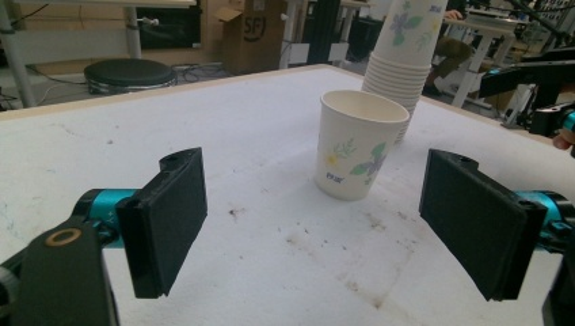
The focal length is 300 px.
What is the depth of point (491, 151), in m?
0.42
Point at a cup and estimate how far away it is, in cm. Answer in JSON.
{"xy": [351, 170], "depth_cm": 24.7}
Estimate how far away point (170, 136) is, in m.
0.32
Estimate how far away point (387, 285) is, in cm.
19.2
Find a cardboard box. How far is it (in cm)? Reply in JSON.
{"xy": [250, 16], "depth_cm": 243.8}
